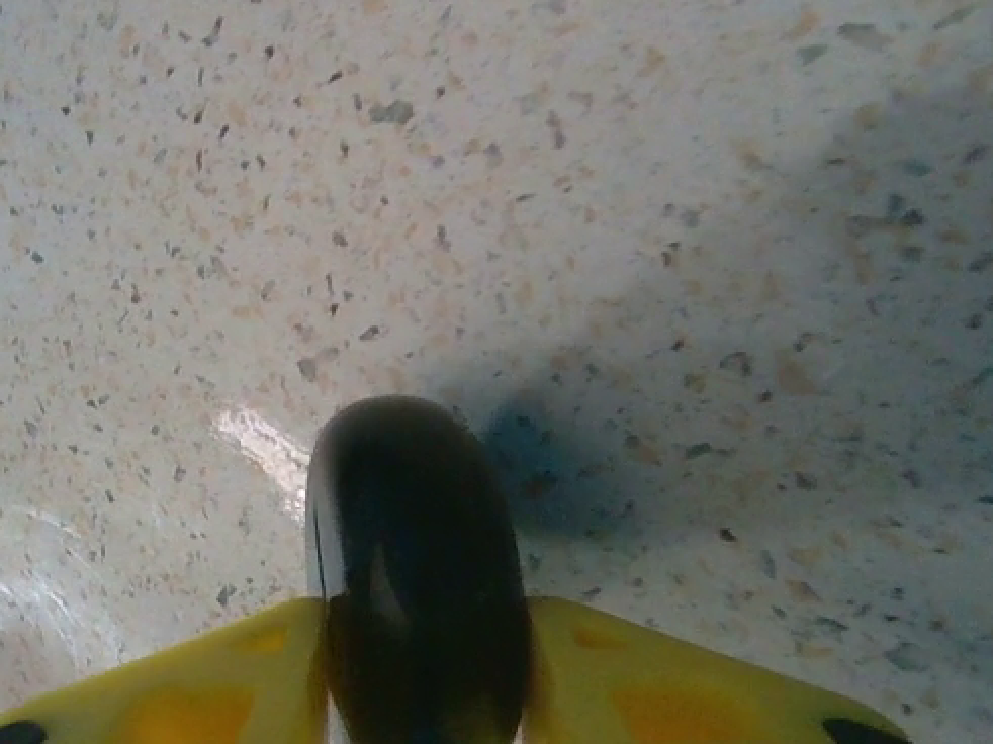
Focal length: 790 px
- Report the depth value at the round black plastic puck. Report lengths in centimetres. No need to be exact.
- About 8 centimetres
